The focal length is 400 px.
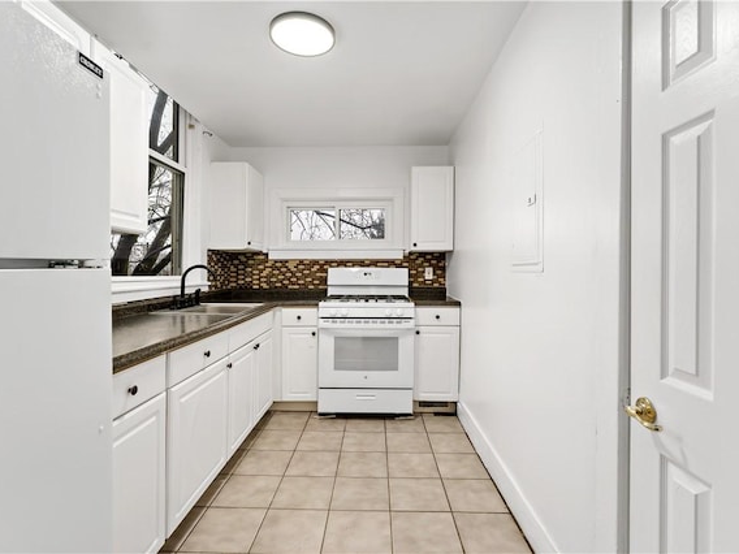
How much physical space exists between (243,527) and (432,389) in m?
1.92

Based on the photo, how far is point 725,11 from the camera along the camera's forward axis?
0.75 m

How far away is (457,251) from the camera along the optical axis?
11.9 feet

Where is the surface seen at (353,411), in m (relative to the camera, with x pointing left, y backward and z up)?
(0.14, -3.33, -1.13)

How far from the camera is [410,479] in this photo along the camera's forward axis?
234 cm

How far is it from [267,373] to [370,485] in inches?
52.9

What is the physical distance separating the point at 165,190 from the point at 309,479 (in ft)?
7.71

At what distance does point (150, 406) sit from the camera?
1.51 metres

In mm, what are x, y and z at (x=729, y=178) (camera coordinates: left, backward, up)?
(-660, -735, 180)

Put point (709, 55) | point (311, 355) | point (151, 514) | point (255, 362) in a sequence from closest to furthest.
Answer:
1. point (709, 55)
2. point (151, 514)
3. point (255, 362)
4. point (311, 355)

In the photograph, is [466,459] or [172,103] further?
[172,103]

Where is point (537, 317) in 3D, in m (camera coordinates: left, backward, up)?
(-0.73, -1.72, -0.18)

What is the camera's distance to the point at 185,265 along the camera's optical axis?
325 cm

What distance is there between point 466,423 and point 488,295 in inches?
44.6

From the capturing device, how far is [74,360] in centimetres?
85

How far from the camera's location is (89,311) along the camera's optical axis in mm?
901

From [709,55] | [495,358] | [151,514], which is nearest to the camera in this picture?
[709,55]

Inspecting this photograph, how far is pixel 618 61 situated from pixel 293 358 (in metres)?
3.02

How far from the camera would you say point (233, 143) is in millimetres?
3970

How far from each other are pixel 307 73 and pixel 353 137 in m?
1.29

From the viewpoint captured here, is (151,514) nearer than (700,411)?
No

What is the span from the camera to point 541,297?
66.2 inches
